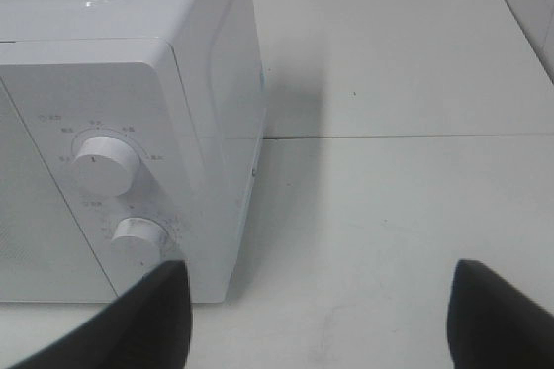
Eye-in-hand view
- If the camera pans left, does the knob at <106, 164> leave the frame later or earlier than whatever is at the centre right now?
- later
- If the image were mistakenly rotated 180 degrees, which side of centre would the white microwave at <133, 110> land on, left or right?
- right
